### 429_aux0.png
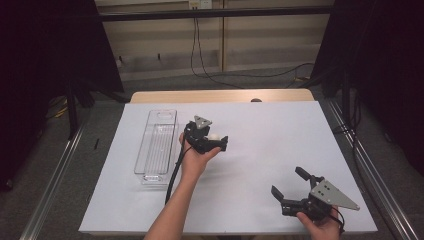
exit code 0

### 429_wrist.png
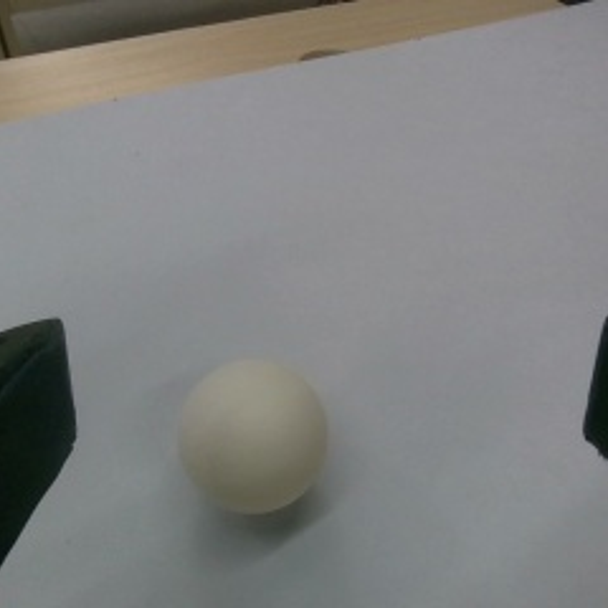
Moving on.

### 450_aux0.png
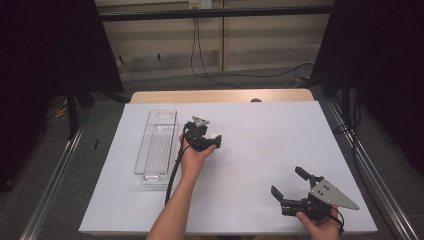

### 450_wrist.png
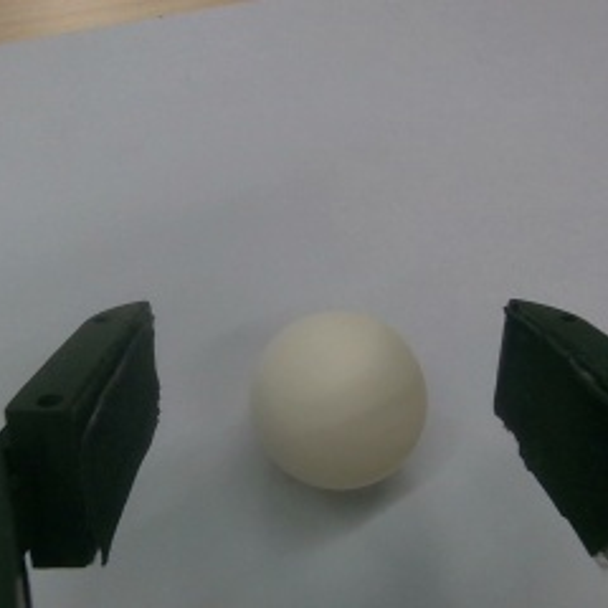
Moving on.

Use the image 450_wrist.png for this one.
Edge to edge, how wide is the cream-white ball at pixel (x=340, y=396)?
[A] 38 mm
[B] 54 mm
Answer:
A
